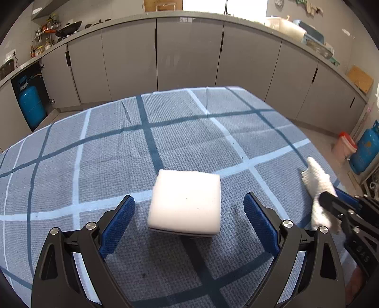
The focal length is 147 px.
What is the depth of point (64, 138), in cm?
18.3
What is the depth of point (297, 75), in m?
0.77
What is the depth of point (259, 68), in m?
0.81
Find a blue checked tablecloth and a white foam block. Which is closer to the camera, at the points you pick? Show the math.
Blue checked tablecloth: pixel (165, 142), depth ~ 18.7 cm
White foam block: pixel (186, 203), depth ~ 10.7 cm
Compare the depths: 10.7 < 18.7
Answer: white foam block
